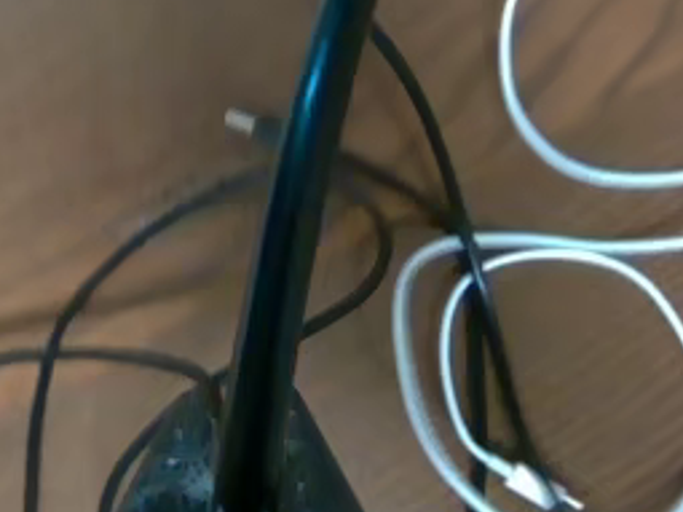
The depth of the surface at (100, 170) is 0.339 m.
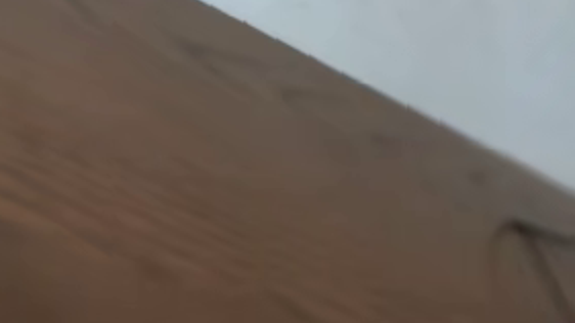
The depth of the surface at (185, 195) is 0.391 m.
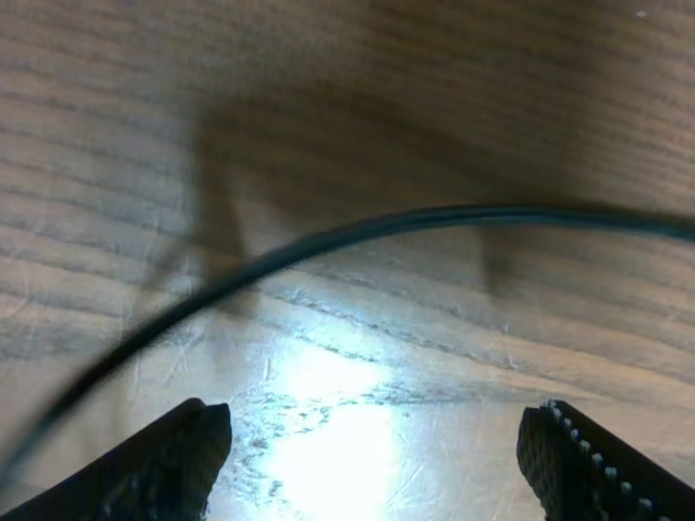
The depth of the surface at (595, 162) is 0.112 m.
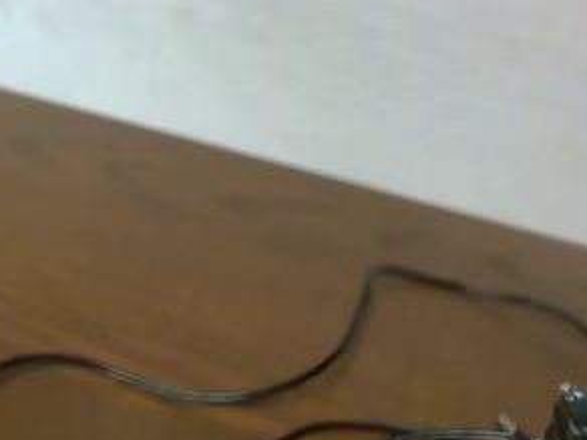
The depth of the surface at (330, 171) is 0.606 m.
